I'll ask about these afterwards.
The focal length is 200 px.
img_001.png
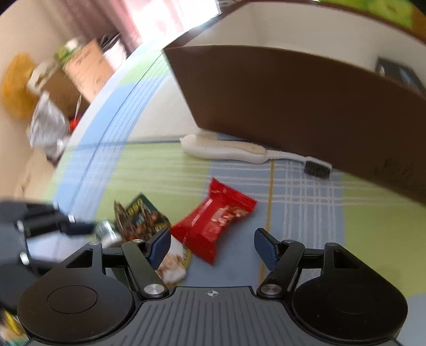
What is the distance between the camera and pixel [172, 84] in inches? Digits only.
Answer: 13.1
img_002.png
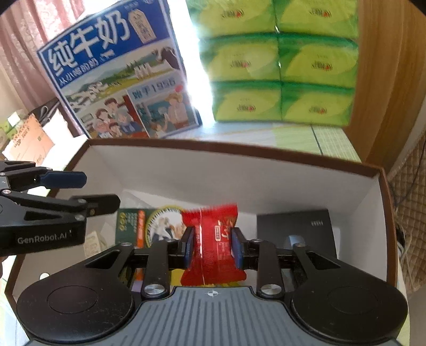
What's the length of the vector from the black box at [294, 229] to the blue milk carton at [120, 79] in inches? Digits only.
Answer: 13.0
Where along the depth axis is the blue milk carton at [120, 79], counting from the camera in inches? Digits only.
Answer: 10.6
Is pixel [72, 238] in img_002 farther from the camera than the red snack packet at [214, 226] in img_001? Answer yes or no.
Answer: no
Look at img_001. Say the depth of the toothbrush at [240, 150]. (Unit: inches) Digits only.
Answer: 8.3
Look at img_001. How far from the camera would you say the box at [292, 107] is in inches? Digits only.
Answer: 5.8
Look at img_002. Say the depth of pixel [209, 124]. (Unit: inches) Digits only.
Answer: 15.2
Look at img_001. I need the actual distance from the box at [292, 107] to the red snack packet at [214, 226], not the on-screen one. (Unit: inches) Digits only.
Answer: 4.7
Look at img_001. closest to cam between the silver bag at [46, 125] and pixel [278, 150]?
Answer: pixel [278, 150]
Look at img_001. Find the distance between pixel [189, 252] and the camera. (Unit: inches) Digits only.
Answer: 7.2
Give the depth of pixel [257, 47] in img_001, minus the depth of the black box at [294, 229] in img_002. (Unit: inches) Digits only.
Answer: -2.7
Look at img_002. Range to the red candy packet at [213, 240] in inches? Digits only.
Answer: 5.2
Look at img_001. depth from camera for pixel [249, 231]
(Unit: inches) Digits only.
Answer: 7.1
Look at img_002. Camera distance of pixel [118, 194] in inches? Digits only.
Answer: 12.2
